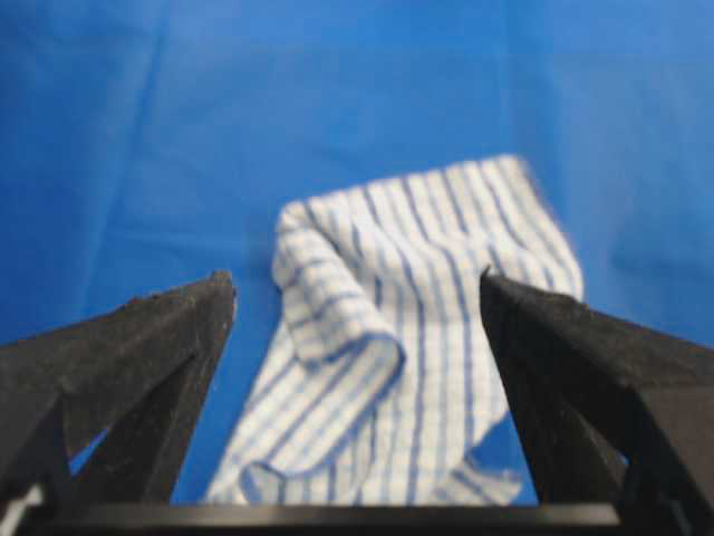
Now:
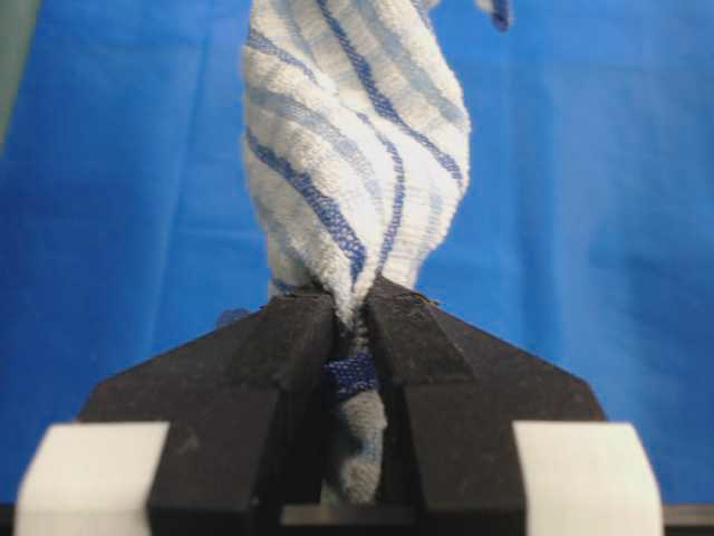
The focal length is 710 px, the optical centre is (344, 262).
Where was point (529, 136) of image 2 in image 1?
[529, 127]
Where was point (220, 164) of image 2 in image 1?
[170, 161]
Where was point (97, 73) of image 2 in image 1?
[36, 70]
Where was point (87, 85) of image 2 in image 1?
[23, 82]
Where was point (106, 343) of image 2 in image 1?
on the gripper
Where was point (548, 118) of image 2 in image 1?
[549, 109]
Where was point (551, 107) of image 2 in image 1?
[552, 98]
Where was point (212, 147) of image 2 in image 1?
[162, 144]
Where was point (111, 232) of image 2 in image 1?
[35, 237]
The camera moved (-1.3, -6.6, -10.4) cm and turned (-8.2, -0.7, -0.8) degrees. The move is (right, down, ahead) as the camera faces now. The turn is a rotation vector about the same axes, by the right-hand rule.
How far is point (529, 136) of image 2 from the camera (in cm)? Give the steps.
Match in image 1: (529, 127)
Lens distortion: small
Without the rotation = (529, 127) rotated by (8.2, 0.7, 0.8) degrees = (548, 20)
Shift in y = 20 - 136 = -116 px
Pixels from centre = 20 - 262 = -242 px
Depth = (focal length · move down - pixels from centre · move ahead) / shift = (710 · (-6.6) - (-242) · (-10.4)) / (-116) = (-4686 - 2516.8) / (-116) = -7202.8 / (-116) = 62.1 cm
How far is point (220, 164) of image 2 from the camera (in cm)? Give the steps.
Match in image 1: (170, 161)
Lens distortion: small
Without the rotation = (170, 161) rotated by (8.2, 0.7, 0.8) degrees = (176, 52)
Shift in y = 52 - 164 = -112 px
Pixels from centre = 52 - 262 = -210 px
Depth = (focal length · move down - pixels from centre · move ahead) / shift = (710 · (-6.6) - (-210) · (-10.4)) / (-112) = (-4686 - 2184) / (-112) = -6870 / (-112) = 61.3 cm
